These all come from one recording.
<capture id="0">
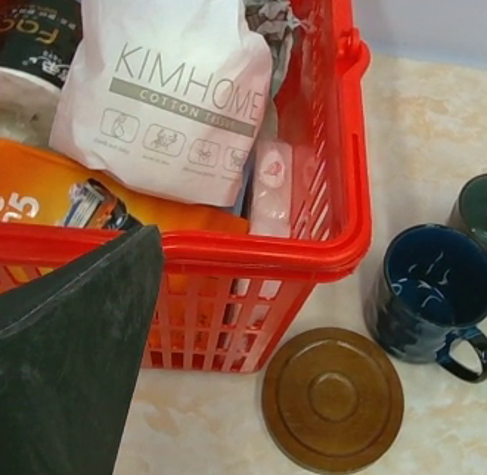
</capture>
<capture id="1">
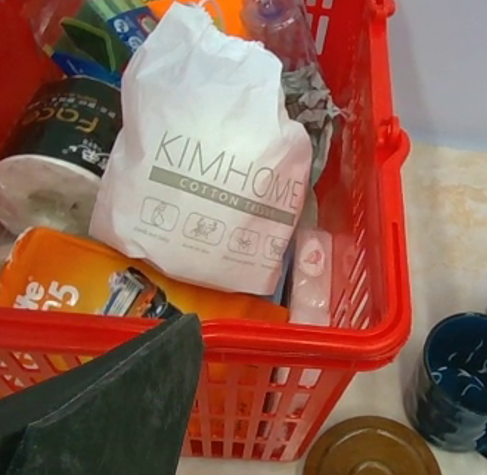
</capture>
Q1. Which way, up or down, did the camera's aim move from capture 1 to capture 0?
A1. Down.

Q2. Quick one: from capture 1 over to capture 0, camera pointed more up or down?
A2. Down.

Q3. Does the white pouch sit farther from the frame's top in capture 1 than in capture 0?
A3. Yes.

